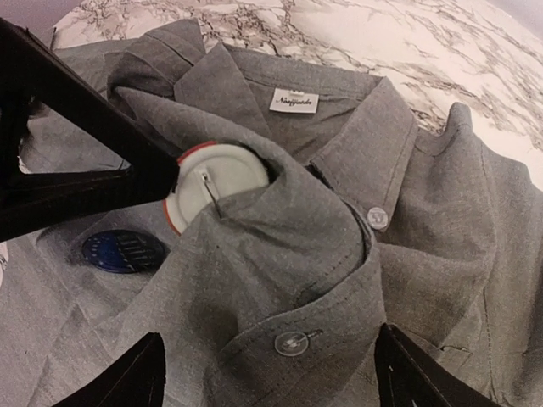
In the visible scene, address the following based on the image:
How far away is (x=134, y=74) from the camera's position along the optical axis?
6.69 inches

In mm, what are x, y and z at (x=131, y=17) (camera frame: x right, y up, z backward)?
(-154, 213, -269)

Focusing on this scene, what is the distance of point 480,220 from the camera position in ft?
0.42

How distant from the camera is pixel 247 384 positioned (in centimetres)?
9.8

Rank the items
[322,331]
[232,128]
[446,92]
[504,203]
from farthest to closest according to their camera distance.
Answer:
[446,92]
[504,203]
[232,128]
[322,331]

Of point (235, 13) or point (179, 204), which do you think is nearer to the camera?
point (179, 204)

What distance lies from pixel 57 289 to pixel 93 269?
70mm

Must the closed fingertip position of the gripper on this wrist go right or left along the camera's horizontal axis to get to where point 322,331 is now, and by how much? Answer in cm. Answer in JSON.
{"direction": "right", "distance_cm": 1.8}

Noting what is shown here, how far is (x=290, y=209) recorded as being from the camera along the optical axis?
0.314 ft

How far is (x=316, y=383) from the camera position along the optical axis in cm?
9.7

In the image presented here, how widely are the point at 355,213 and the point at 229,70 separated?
14.1 cm

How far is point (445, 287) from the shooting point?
0.410 feet

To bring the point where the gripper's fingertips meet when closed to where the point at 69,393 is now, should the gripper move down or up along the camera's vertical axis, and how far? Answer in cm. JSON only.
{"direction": "down", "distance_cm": 8.4}

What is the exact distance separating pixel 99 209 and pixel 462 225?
17.0cm

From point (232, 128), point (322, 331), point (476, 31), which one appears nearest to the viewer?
point (322, 331)

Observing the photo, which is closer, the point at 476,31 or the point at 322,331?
the point at 322,331

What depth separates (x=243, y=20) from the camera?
0.804ft

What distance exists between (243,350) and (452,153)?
0.16 metres

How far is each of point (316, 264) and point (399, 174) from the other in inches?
3.99

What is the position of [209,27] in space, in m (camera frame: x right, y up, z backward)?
(-0.054, 0.168, -0.246)

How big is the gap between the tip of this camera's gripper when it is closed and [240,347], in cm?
1.0

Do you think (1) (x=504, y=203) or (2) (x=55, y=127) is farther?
(2) (x=55, y=127)

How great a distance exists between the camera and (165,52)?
187 millimetres

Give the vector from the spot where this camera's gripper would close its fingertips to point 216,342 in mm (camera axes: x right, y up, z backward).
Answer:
(-20, -2, -9)

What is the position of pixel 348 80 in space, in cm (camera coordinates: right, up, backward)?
(6.2, 9.0, -19.9)

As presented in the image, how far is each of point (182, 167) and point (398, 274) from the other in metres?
0.11

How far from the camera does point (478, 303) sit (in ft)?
0.46
